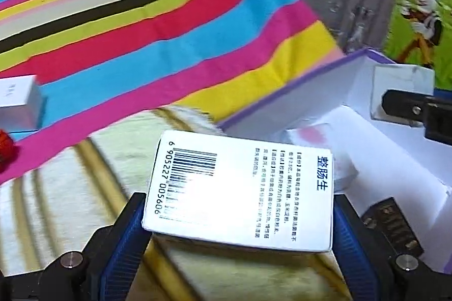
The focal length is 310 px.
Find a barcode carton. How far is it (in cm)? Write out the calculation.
Position in the image: (216, 188)
Opposite edges: (150, 181), (332, 203)
Apparent size = sqrt((332 - 150)**2 + (203 - 181)**2) = 183 px
Real size ~ 6.4 cm
Distance = focal length * real size / apparent size = 310 * 6.4 / 183 = 10.8 cm
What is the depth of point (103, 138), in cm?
19.0
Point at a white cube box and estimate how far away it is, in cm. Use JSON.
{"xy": [9, 103], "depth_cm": 21.9}
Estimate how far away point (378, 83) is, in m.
0.201
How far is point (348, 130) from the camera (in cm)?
45.1
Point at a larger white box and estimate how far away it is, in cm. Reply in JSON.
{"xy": [436, 181], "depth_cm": 39.7}
